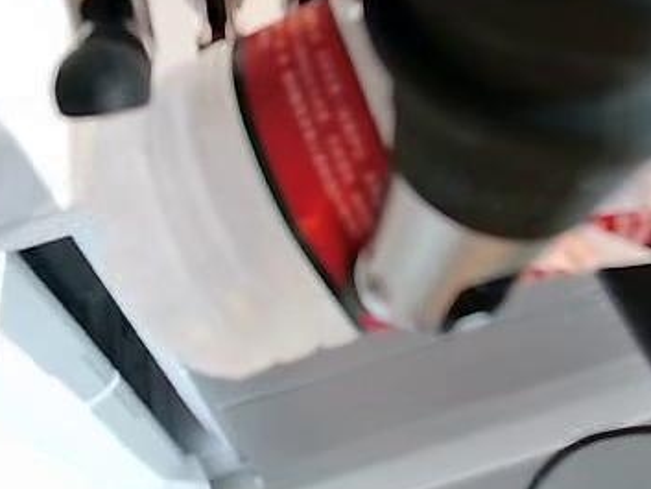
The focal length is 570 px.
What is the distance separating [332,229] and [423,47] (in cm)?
4.6

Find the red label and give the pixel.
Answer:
[307,148]

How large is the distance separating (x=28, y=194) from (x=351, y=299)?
0.681ft

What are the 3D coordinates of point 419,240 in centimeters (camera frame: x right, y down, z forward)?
(1.4, -0.1, 8.7)

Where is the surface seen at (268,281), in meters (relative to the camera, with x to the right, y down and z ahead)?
(-0.011, 0.007, 0.110)

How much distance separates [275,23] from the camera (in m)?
0.11

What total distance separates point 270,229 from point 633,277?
16.0 cm

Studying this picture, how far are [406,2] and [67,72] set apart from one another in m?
0.07

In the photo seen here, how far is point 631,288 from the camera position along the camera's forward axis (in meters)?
0.22

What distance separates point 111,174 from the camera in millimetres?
112

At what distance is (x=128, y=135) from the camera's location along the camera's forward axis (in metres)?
0.11

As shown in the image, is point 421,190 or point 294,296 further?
point 294,296

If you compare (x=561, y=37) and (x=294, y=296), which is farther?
(x=294, y=296)

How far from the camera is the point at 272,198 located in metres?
0.10

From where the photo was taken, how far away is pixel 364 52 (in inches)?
3.98

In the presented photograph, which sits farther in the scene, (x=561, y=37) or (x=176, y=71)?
(x=176, y=71)

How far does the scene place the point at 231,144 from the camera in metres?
0.10

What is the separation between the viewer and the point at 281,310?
114mm
